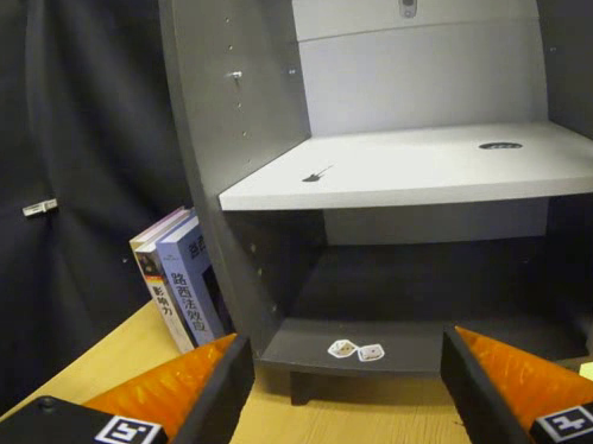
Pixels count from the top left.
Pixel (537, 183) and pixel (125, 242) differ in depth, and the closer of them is pixel (537, 183).
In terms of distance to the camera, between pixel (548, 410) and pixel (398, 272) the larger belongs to pixel (398, 272).
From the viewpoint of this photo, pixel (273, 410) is 0.446 meters away.
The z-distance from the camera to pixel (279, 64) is 0.430 meters.
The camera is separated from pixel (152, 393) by 0.106 meters.
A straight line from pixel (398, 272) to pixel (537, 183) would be 0.297 meters long.
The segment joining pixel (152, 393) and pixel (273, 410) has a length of 0.405 meters.
